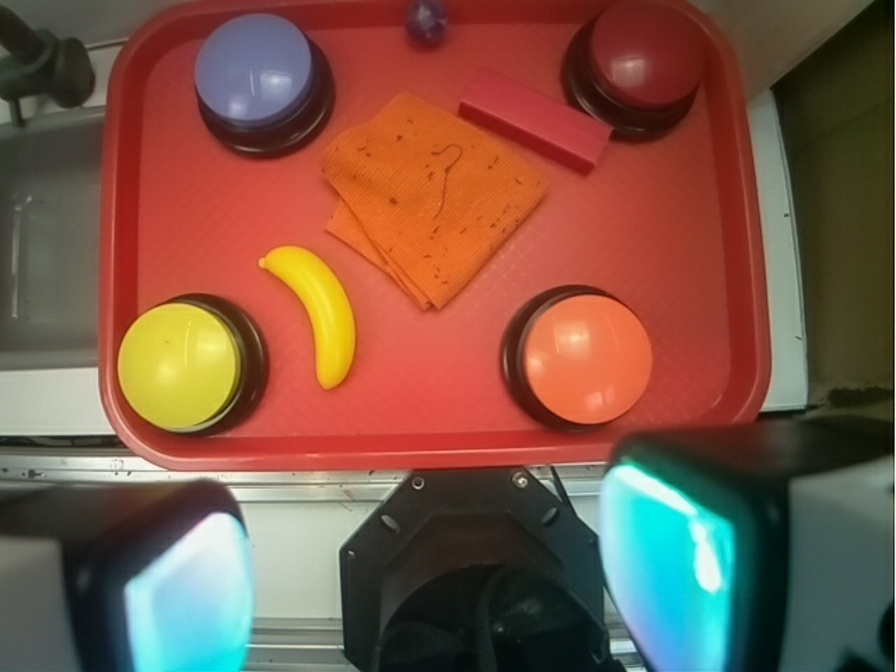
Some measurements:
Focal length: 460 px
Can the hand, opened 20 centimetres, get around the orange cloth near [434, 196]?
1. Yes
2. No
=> 1
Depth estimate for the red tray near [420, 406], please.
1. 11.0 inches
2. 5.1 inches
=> 1
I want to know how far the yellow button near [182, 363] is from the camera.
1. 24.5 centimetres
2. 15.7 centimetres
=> 1
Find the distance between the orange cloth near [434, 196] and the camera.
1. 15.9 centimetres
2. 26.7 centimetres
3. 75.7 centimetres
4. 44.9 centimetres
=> 2
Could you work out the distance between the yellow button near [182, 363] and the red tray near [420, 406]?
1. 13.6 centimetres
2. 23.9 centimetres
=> 1
